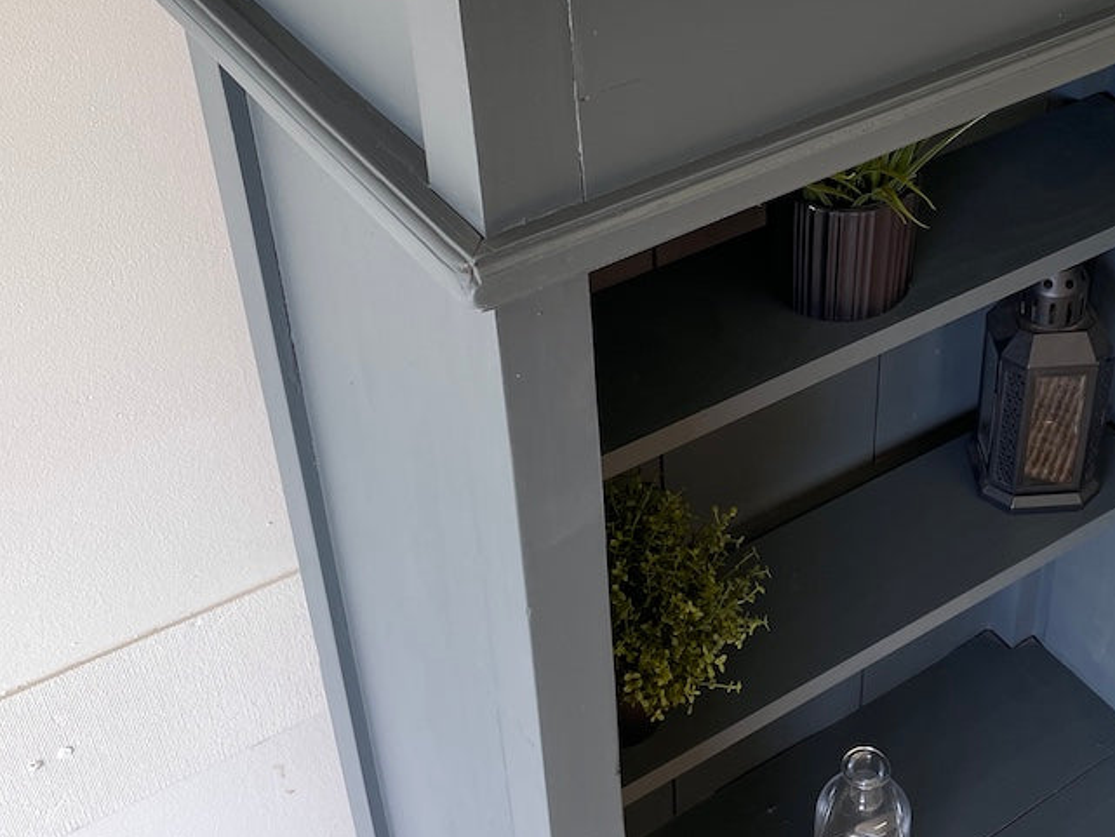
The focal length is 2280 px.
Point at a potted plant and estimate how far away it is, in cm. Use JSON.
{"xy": [675, 602], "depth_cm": 177.5}
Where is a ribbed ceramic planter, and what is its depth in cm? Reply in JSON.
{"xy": [842, 260], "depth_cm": 169.8}
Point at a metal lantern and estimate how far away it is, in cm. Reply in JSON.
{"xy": [1042, 395], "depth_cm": 204.1}
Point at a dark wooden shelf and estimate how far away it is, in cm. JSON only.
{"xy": [961, 270], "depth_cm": 179.0}
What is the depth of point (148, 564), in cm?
181.2
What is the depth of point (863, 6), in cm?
138.2
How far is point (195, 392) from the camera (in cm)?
176.5
